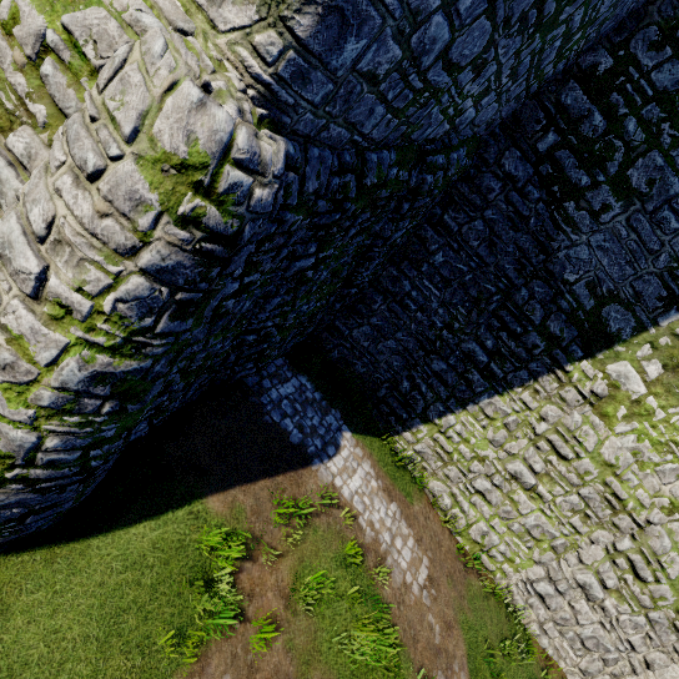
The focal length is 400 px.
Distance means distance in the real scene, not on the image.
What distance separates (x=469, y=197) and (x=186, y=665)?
34.2 ft

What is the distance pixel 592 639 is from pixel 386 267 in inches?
489

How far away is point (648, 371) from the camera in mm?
9764

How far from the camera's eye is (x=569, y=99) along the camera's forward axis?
29.7ft

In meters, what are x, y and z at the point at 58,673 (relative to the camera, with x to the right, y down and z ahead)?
(-3.27, 3.89, 4.51)

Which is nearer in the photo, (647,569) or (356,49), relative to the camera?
(356,49)

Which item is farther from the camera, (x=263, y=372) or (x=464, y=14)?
(x=263, y=372)

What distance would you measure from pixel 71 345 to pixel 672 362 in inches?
472

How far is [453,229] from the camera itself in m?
10.0

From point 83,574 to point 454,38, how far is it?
25.9 ft

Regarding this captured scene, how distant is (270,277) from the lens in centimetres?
587

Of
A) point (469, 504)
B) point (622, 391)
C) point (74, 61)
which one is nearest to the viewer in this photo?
point (74, 61)

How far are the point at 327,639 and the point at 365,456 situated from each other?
4.16 metres

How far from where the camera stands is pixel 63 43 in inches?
120

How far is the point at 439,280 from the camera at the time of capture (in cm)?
1054

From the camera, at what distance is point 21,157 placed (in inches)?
130

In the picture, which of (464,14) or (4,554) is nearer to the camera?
(464,14)

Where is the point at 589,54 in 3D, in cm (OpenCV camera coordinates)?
(533, -604, 873)

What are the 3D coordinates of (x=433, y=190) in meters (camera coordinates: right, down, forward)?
(1.86, -2.92, 7.99)

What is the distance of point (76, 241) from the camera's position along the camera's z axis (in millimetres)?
3027

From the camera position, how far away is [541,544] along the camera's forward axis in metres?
11.3

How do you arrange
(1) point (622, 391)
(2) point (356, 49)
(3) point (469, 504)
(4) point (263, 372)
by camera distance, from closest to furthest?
1. (2) point (356, 49)
2. (4) point (263, 372)
3. (1) point (622, 391)
4. (3) point (469, 504)

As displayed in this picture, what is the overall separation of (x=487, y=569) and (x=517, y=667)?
2.35 m
